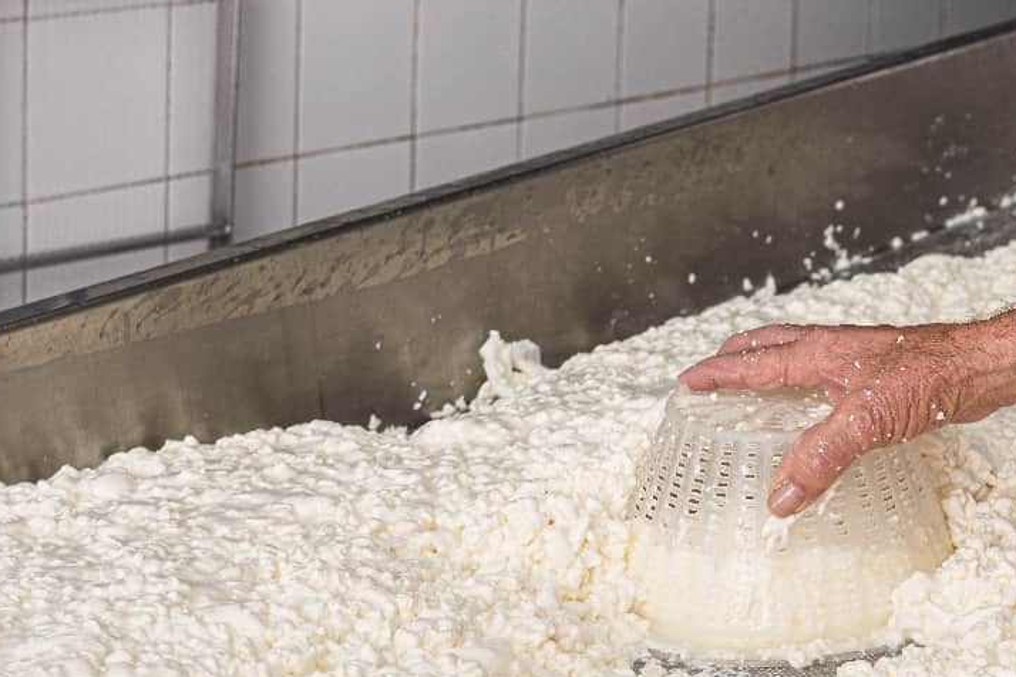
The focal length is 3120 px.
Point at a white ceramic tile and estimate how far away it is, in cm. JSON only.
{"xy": [96, 101], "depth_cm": 222.7}
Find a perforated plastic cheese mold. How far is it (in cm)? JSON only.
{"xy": [766, 556], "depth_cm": 180.0}
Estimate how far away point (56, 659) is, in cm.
163.7
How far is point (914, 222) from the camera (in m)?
2.531
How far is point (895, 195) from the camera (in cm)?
251.2
